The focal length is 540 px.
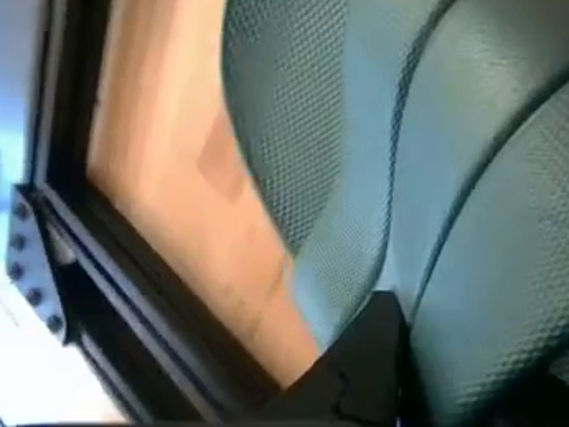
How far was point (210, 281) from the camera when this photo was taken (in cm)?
22.2

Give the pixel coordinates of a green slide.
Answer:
(531, 173)

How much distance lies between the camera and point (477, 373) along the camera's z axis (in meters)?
0.066

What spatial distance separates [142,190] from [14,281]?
11.4cm

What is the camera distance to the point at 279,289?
0.639 feet

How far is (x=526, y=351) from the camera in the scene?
6.4 cm

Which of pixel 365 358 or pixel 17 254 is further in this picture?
pixel 17 254

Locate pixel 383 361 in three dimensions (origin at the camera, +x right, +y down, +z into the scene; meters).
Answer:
(0.014, 0.021, 0.072)

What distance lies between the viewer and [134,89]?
22.9cm

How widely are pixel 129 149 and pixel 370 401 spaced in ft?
0.660

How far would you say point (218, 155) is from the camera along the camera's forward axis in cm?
20.2

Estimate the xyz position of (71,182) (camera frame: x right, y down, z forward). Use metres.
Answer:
(-0.098, -0.014, 0.268)

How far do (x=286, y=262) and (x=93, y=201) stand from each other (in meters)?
0.115

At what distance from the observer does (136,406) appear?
25.1 centimetres

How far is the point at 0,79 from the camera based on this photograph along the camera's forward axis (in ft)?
0.965

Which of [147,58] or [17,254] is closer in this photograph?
[147,58]

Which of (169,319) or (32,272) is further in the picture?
(32,272)
